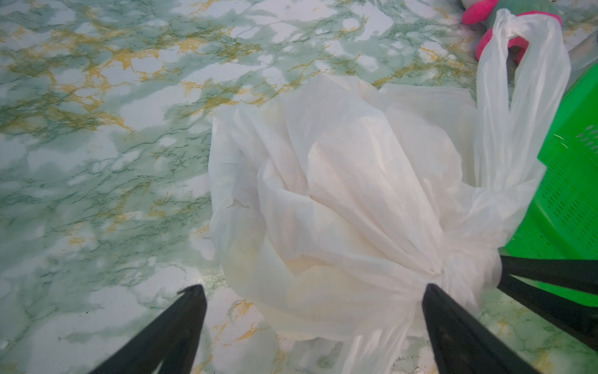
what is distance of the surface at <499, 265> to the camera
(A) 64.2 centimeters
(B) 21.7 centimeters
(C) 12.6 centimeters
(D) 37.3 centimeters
C
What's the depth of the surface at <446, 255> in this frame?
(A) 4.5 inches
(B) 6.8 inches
A
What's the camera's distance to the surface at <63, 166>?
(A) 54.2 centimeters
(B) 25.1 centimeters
B
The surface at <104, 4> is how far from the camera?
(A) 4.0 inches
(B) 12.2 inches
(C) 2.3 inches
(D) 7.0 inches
B
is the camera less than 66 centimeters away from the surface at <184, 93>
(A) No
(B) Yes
B
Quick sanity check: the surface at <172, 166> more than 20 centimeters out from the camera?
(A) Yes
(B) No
A
